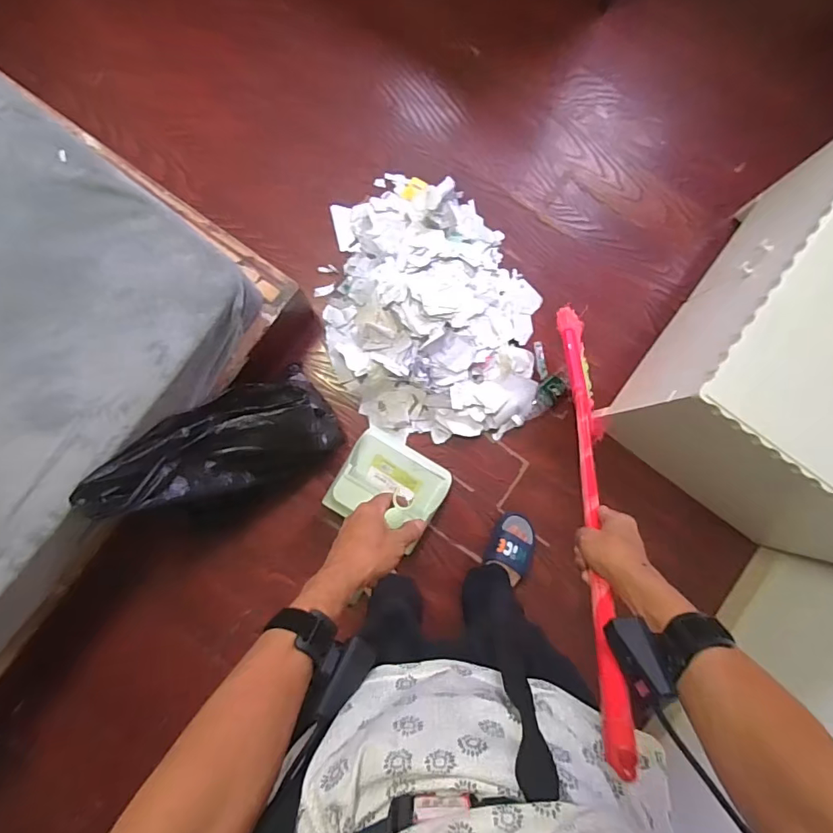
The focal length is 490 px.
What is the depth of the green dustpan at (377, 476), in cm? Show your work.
Edges: (344, 462), (435, 514)
Physical span ≈ 27.4 cm
Span in the image = √((435 − 344)² + (514 − 462)²) = 105 px
Depth = focal length × physical span ÷ span in the image = 490 × 27.4 ÷ 105 = 127.9 cm
